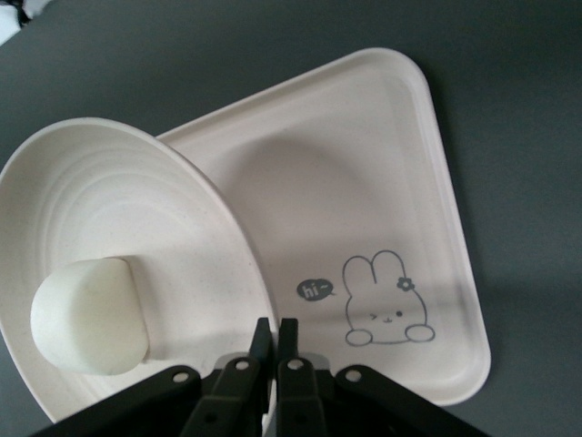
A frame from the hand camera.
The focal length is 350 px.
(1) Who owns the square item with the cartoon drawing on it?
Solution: The photo doesn't show who owns it, so I can't tell.
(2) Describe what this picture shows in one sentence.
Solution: A black gripper is above a round, pale dish holding a white bun-like object, which overlaps a pale square plate with a cartoon bunny on it, all on a dark grey surface.
(3) Are the camera and the tray at (x=364, y=182) less than 0.4 m apart?
Solution: Yes.
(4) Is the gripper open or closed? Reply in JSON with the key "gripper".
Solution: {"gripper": "closed"}
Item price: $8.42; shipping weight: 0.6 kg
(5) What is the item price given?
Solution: $8.42
